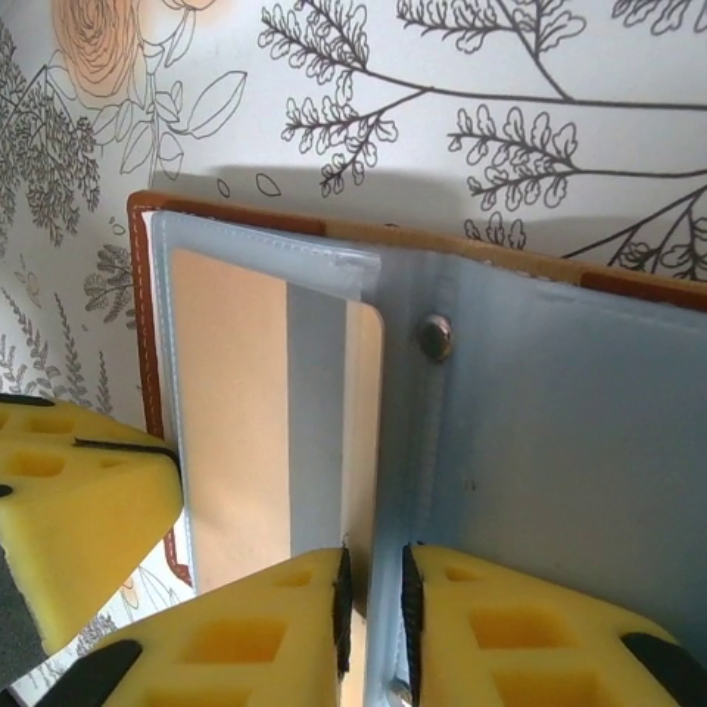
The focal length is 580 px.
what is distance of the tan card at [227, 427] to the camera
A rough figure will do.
11 centimeters

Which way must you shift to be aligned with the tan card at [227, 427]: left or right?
left

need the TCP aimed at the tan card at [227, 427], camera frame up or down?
up

